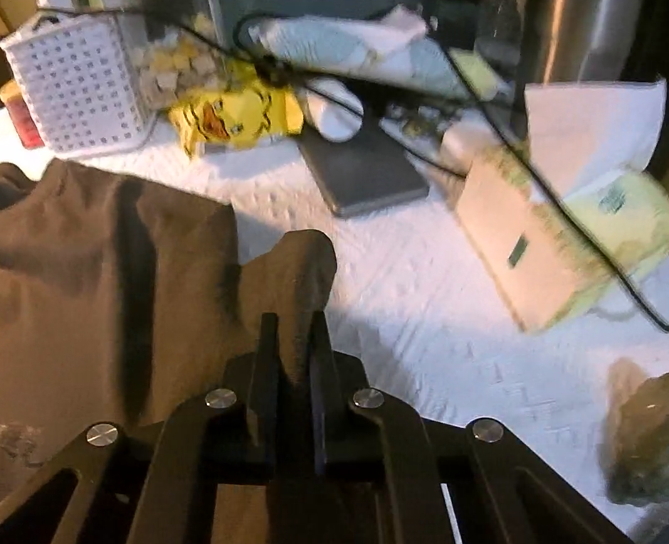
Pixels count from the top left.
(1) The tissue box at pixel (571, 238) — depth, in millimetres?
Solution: 147 millimetres
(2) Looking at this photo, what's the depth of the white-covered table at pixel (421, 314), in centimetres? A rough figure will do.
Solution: 18 centimetres
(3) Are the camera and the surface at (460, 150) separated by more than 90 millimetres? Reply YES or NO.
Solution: YES
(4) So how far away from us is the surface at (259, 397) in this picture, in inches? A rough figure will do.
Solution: 3 inches
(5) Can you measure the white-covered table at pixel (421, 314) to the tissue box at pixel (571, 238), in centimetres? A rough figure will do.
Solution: 8 centimetres
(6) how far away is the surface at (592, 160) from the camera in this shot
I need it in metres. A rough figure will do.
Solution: 0.14 metres
